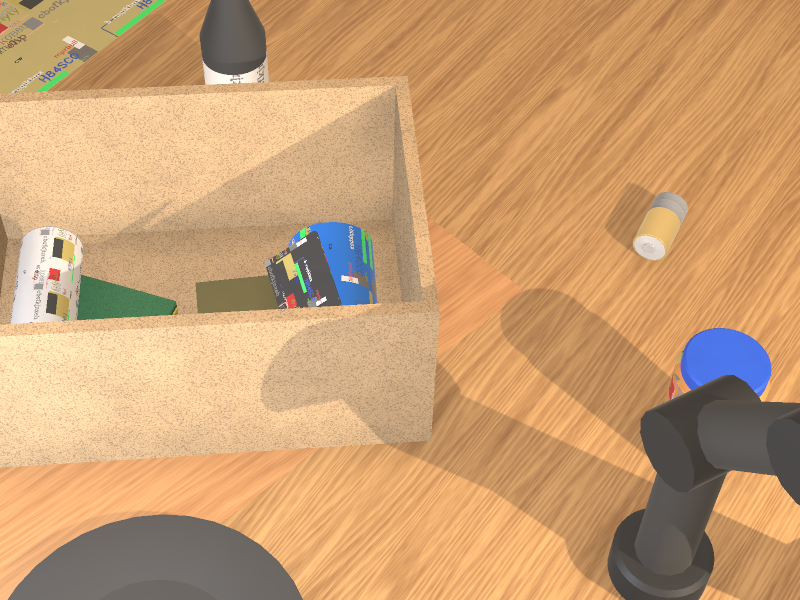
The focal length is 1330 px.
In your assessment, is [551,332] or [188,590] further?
[551,332]

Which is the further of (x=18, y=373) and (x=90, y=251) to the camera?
(x=90, y=251)

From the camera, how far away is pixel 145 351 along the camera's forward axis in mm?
977

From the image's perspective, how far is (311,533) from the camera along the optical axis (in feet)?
3.431

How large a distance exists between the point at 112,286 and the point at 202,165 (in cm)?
13.3

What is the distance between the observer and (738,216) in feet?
4.177

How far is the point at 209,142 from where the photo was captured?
1.160 m

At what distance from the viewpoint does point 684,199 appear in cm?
128.6

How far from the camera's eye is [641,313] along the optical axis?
1.195 meters

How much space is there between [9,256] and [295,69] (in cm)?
36.6

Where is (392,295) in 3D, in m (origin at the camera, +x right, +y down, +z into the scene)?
(-0.007, -0.004, 1.198)

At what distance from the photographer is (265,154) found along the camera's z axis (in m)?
1.177

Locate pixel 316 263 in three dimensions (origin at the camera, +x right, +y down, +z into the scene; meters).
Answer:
(-0.067, -0.029, 1.061)

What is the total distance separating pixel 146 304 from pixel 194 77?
1.081 ft

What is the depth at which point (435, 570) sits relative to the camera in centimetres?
102.7

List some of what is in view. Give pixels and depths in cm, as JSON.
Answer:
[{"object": "battery", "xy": [660, 226], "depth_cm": 121.8}]

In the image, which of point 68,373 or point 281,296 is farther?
point 281,296

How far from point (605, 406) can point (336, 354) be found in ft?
0.858
